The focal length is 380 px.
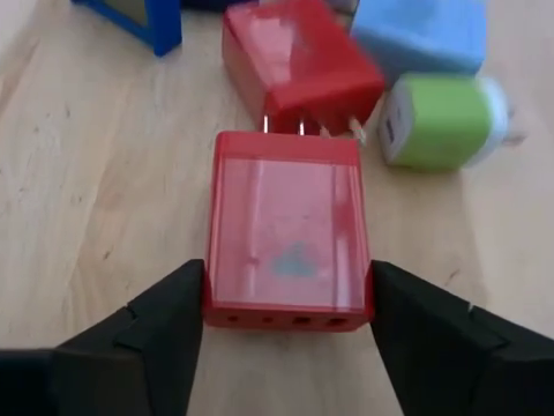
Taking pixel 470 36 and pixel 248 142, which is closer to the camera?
pixel 248 142

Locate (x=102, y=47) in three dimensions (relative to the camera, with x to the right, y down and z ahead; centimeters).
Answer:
(-8.0, -7.3, 16.5)

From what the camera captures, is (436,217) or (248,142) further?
(436,217)

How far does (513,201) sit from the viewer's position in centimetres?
15.7

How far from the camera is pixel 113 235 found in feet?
0.406

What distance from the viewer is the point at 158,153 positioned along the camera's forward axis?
5.61 inches

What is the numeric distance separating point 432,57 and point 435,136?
0.135ft

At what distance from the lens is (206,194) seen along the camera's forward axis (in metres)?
0.137

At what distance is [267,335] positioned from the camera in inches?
4.60

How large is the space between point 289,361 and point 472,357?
6.2 cm

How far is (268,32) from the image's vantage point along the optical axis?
0.143 meters

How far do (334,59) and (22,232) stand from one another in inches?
5.00

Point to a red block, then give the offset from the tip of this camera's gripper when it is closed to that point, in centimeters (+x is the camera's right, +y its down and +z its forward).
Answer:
[287, 229], offset (0.1, -1.4, -1.2)

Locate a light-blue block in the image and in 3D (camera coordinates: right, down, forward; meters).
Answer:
(419, 32), at (0.058, -0.071, 0.157)

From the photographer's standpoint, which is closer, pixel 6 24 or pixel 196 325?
pixel 196 325

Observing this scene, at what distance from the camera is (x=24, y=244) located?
0.385ft

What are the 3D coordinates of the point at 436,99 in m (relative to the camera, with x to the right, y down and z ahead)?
(0.056, -0.038, 0.136)

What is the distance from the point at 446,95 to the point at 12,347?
0.536ft

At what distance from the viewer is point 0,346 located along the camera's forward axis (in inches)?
4.03
